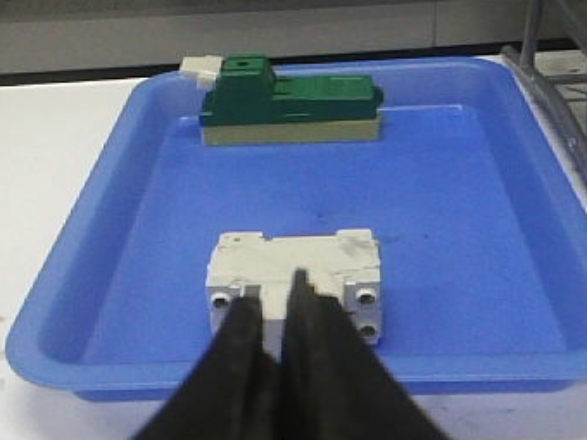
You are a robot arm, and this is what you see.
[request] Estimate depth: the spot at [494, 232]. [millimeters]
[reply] Roughly 453 millimeters from the viewpoint.
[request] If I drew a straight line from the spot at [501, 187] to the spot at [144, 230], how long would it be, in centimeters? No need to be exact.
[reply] Straight line: 21 centimeters.
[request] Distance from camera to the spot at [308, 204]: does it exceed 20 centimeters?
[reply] Yes
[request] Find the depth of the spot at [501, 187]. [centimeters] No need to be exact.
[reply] The depth is 49 centimeters.
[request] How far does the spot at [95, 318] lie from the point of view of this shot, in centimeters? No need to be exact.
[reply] Maybe 41 centimeters.
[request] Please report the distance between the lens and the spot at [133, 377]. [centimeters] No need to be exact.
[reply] About 34 centimeters.
